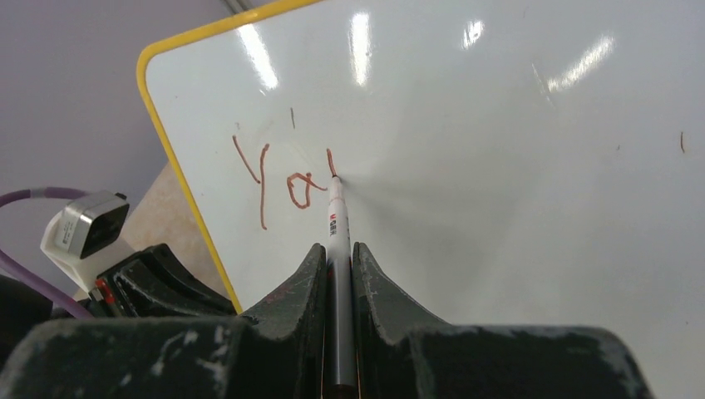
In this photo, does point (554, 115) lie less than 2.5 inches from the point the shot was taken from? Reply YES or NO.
NO

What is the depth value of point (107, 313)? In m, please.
0.272 metres

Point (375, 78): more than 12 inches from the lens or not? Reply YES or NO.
NO

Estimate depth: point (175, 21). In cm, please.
58.1 centimetres

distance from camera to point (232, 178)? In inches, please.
9.1 inches

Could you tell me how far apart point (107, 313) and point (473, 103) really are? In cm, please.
29.6 centimetres

